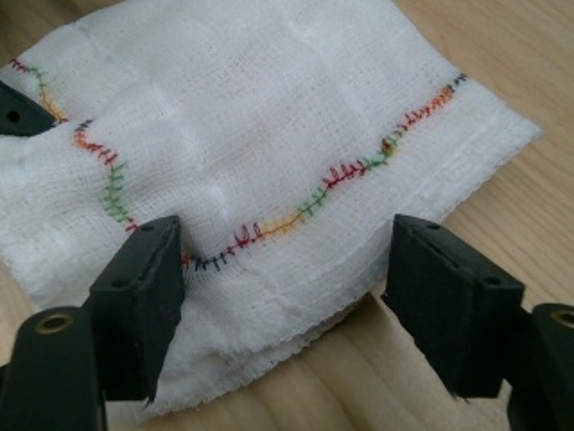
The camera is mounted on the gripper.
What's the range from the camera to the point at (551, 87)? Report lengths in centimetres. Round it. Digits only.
16
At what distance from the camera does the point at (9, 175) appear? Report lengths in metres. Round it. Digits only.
0.08
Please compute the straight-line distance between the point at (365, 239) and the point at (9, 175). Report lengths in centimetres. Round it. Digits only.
8
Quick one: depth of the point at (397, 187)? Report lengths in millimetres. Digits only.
97
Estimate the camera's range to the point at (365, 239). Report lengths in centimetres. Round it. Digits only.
9
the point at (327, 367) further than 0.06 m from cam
Yes
